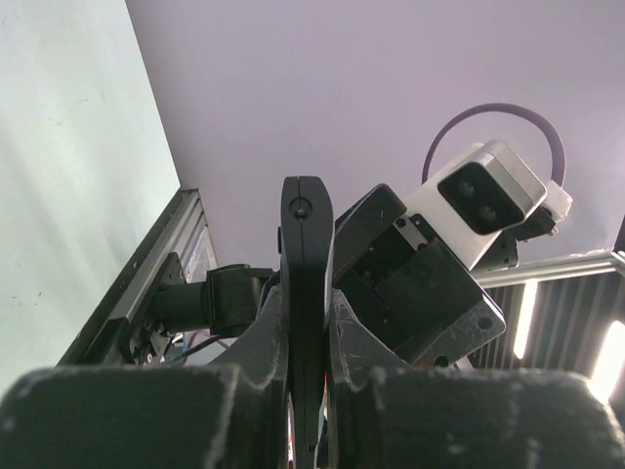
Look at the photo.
Is point (184, 429) more distant from the camera than 2 centimetres?
=> yes
I need the actual distance from point (184, 429) to point (591, 149), not the on-screen one. I need it in cm. Tell me briefly.
=> Around 92.5 centimetres, point to point.
need distance point (586, 333) to point (486, 39)
I need it in cm. Tell me briefly.
=> I'd say 265.4 centimetres.
How far from the camera would you say point (381, 239) is in cm? Tell me briefly.
=> 22.6 centimetres, roughly.
What is the true 3D distance from point (381, 239) to point (594, 44) in cm? Tell me briefly.
=> Looks like 68.8 centimetres.
Give the depth of point (115, 38) relative to the camera. I need it in cm. Tell me briefly.
=> Point (115, 38) sits about 48.2 centimetres away.
